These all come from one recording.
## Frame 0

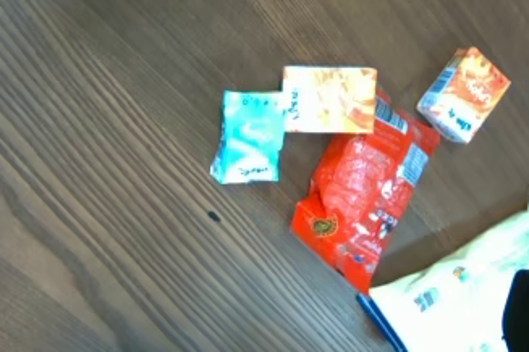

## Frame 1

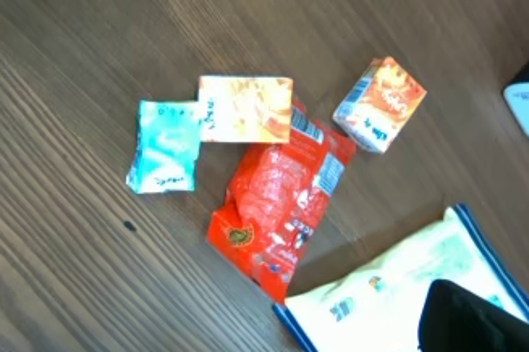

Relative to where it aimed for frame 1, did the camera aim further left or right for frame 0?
left
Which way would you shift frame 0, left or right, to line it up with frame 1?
left
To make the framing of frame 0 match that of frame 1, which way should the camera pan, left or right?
right
